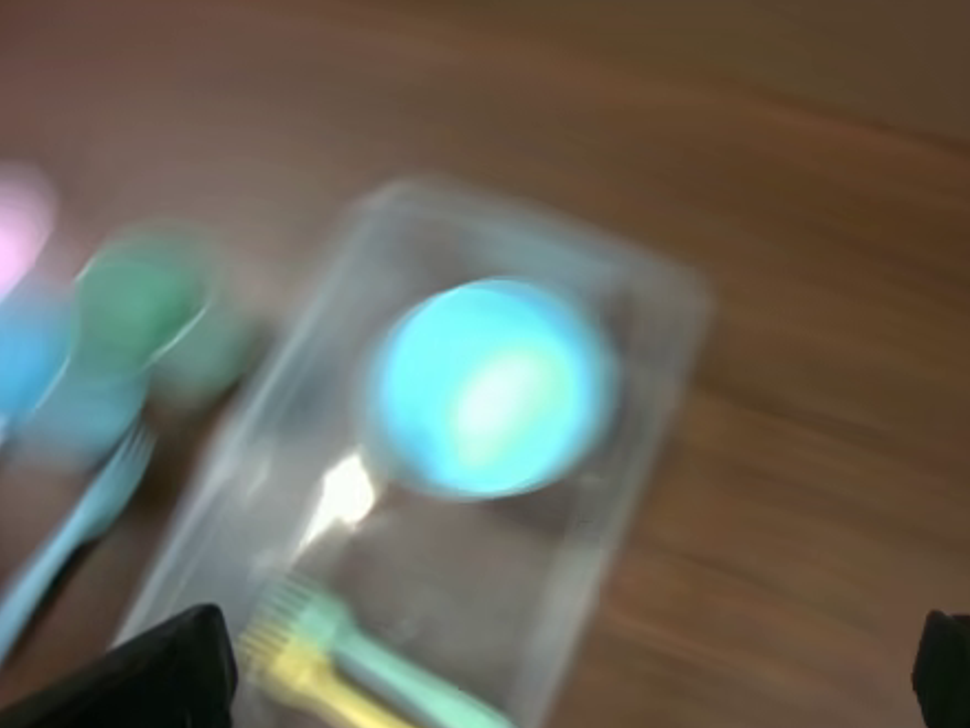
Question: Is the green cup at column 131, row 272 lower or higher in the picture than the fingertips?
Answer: higher

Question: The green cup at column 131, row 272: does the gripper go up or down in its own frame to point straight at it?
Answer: down

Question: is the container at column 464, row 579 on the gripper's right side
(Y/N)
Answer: N

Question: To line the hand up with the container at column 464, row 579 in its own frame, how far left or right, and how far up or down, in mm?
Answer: 76 left and 205 down

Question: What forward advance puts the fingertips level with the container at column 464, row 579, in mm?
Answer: 255

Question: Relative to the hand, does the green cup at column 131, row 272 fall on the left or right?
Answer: left

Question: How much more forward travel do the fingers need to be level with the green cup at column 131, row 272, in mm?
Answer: 323

